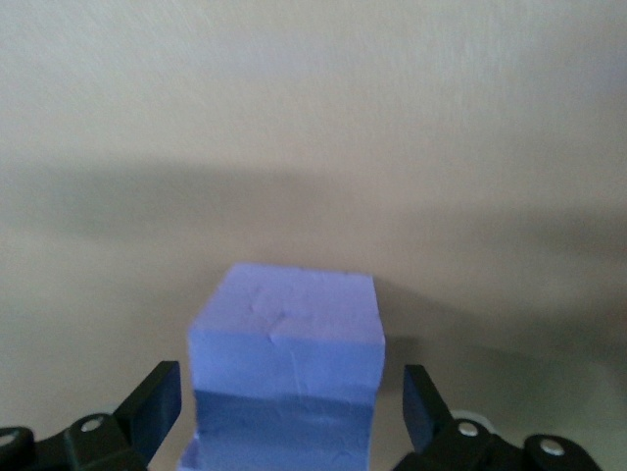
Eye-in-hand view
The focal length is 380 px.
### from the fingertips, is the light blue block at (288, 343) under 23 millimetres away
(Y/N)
N

